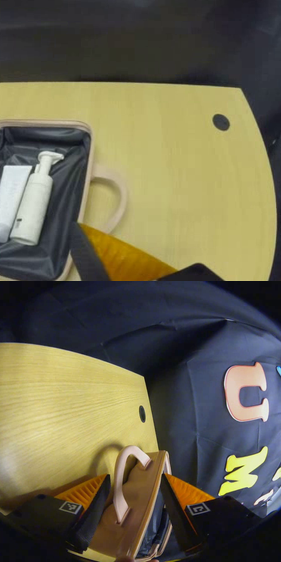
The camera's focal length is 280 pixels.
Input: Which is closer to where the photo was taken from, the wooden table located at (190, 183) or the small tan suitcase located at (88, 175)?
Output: small tan suitcase
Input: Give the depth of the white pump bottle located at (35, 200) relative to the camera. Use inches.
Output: 15
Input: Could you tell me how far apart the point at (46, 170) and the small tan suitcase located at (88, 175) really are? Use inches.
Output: 3
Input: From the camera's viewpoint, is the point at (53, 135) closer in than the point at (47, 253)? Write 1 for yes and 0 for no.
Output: 0
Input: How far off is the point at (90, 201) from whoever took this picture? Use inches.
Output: 18
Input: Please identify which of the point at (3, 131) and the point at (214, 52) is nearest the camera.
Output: point at (3, 131)
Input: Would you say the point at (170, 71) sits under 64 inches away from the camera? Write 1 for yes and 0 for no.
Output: 1
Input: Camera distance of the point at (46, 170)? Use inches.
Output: 17
